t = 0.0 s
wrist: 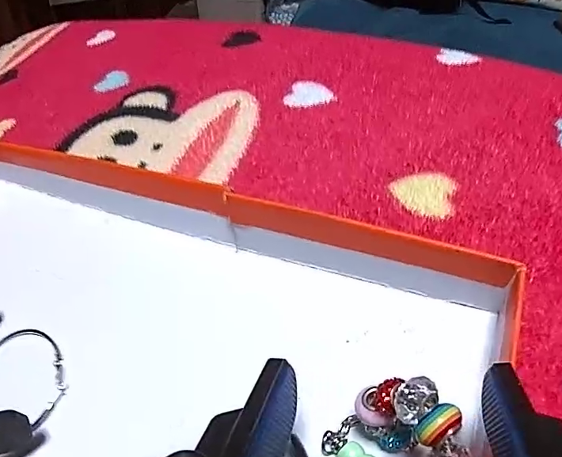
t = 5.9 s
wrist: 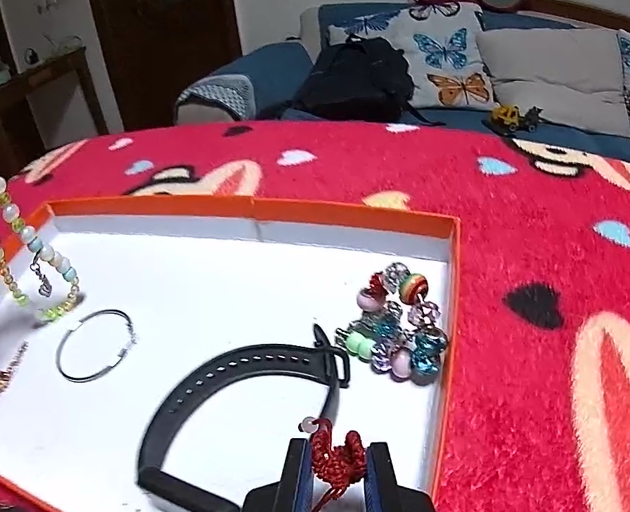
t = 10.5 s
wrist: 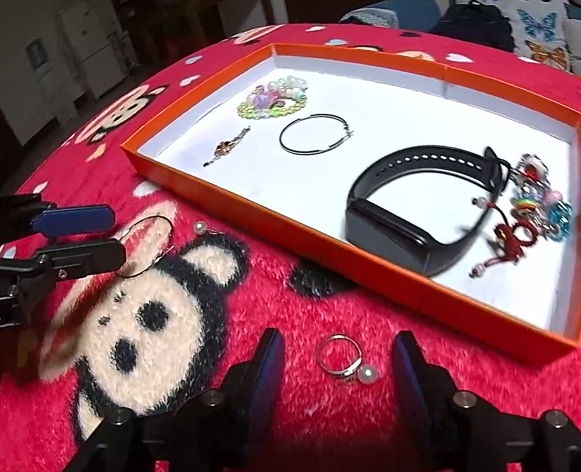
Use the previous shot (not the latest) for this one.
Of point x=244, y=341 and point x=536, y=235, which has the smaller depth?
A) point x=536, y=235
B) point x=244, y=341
B
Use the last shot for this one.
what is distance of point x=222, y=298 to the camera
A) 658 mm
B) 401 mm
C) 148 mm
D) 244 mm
C
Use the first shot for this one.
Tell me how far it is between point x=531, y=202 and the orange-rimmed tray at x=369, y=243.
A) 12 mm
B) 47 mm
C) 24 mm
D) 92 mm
D
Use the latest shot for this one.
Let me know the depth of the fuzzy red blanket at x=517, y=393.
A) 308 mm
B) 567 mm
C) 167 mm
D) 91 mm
D
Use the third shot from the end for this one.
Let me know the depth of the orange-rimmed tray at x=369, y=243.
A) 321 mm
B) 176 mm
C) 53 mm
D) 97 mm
B
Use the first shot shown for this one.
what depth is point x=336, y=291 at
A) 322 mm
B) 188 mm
B
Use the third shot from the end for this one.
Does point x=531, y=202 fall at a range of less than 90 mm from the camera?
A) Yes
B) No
B
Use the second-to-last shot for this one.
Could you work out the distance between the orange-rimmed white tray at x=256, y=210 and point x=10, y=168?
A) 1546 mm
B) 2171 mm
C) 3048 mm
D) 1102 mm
B
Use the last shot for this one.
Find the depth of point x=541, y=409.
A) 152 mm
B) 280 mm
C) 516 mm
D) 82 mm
D
